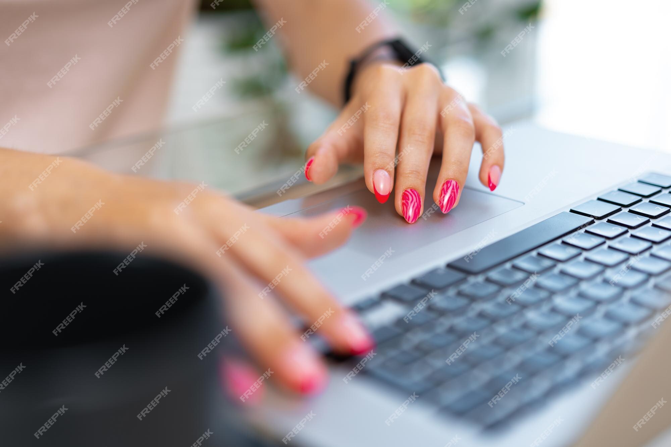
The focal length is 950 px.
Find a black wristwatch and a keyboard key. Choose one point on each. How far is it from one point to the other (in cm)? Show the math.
Black wristwatch: at (396, 55), depth ≈ 68.0 cm
Keyboard key: at (522, 241), depth ≈ 45.1 cm
Difference across the image ≈ 13.7 cm
Depth difference = 68.0 - 45.1 = 22.9 cm
Distance = sqrt(difference across the image^2 + depth difference^2) = sqrt(13.7^2 + 22.9^2) = 26.7 cm
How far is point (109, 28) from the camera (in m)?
0.71
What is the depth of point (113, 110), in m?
0.75
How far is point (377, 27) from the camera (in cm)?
71.9
